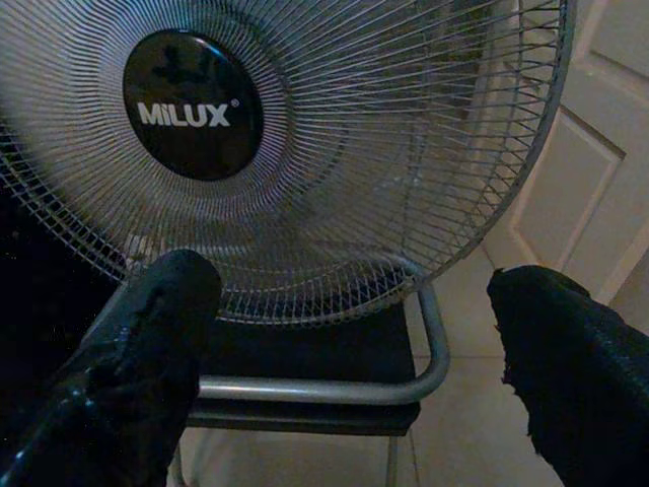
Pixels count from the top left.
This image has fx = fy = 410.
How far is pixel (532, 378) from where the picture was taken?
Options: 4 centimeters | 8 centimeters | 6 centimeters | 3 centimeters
8 centimeters
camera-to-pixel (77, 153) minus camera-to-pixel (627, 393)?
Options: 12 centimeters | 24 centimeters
24 centimeters
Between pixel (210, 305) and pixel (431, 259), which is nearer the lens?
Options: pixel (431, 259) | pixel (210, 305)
pixel (210, 305)
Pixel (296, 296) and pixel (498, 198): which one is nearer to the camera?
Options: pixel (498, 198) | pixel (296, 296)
pixel (498, 198)
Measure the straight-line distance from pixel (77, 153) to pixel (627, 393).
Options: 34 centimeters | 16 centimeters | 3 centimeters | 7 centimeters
34 centimeters
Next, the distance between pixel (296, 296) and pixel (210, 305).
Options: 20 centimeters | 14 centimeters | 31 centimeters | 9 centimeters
31 centimeters
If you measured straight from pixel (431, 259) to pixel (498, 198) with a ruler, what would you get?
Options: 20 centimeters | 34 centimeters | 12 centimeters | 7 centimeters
7 centimeters
